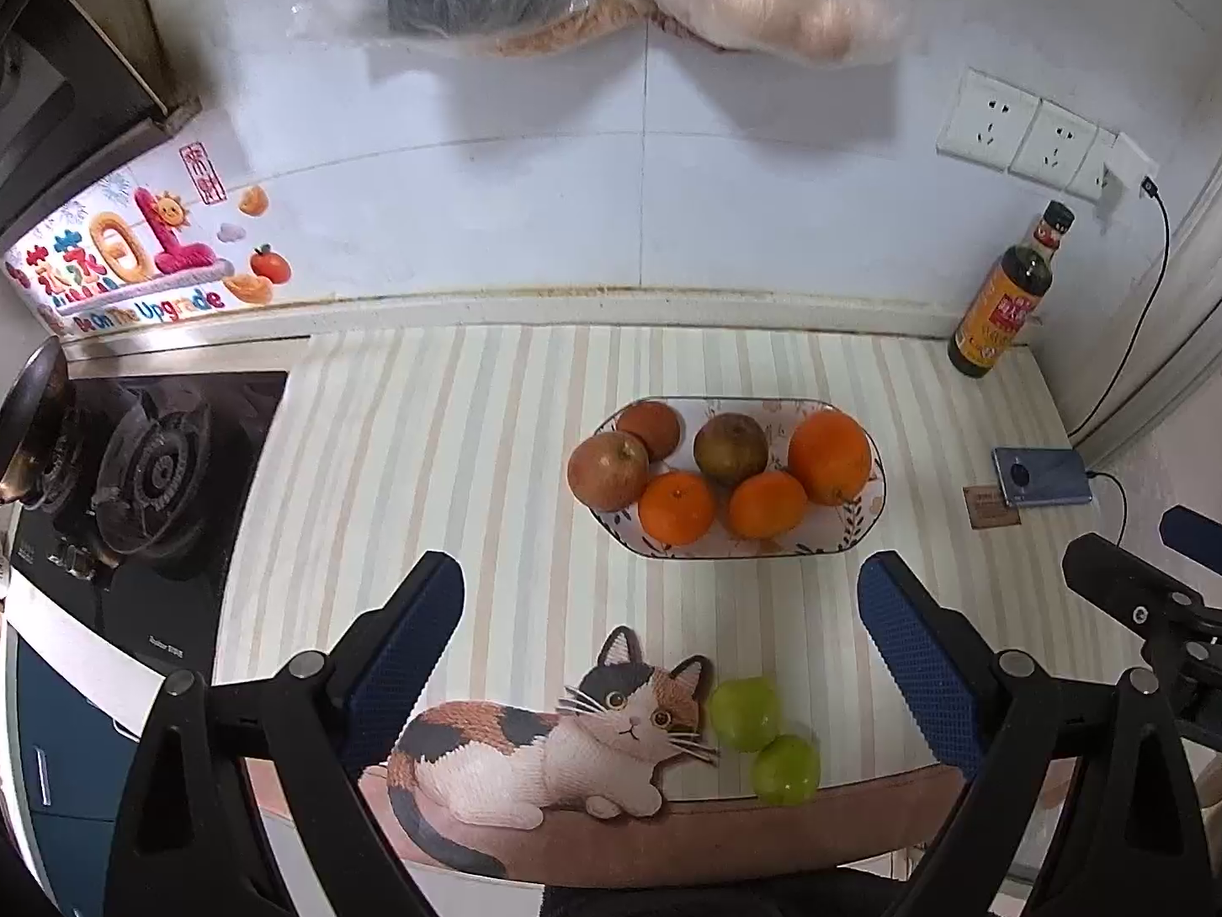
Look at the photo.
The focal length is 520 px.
**Question:** Please say whether the red apple is narrow enough for gripper fingers that open to 150 mm. (Y/N)
**Answer:** Y.

**Question:** which way does the white oval plate at (870, 509) need to move to get to the red apple? left or right?
**Answer:** left

